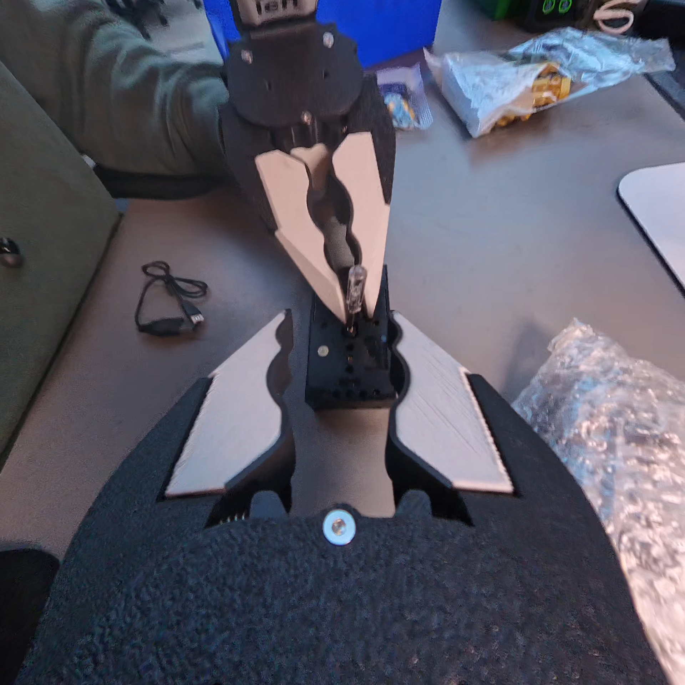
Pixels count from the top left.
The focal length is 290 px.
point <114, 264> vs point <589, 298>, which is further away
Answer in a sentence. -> Point <114, 264> is the more distant one.
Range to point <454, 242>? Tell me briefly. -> Depth: 247 mm.
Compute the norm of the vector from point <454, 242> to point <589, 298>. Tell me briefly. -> About 106 mm apart.
